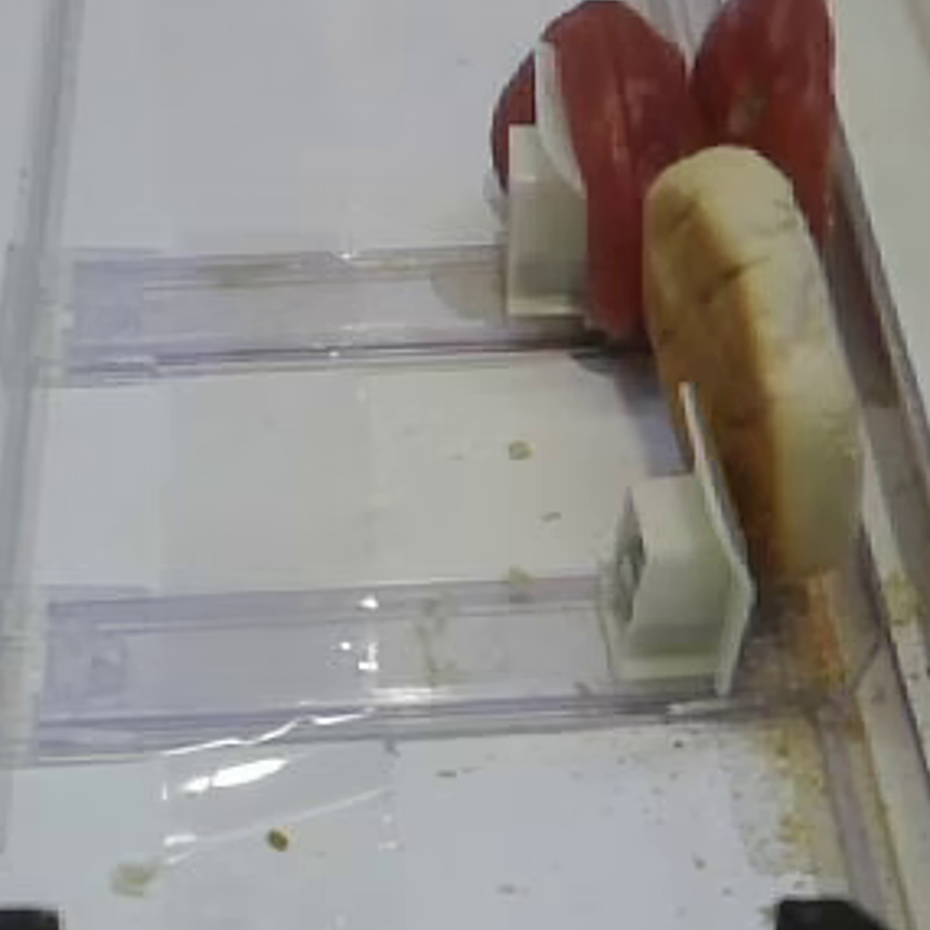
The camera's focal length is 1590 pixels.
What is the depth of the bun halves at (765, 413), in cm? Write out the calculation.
True span: about 7.9 cm
Opposite edges: (697, 154), (809, 580)
Span in the image = sqrt((809 - 697)^2 + (580 - 154)^2) = 440 px
Depth = focal length * true span / span in the image = 1590 * 7.9 / 440 = 28.5 cm
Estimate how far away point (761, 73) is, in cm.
35.0
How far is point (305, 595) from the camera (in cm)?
33.8
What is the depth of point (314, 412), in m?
0.37
